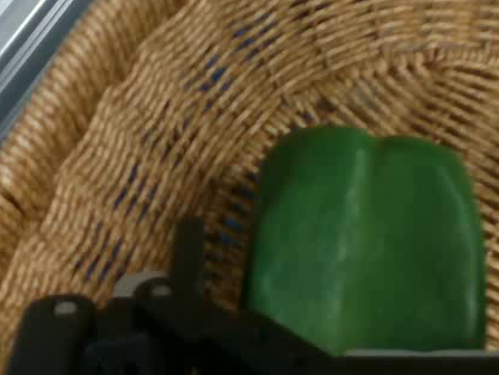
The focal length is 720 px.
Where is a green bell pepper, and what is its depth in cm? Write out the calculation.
Location: (367, 234)
Opposite edges: (252, 241), (482, 241)
Size in the image = 482 - 252 = 230 px
Actual size: about 5.6 cm
Distance = focal length * actual size / size in the image = 720 * 5.6 / 230 = 17.5 cm
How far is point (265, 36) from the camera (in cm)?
23.7
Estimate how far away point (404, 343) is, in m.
0.17
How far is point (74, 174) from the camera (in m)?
0.20
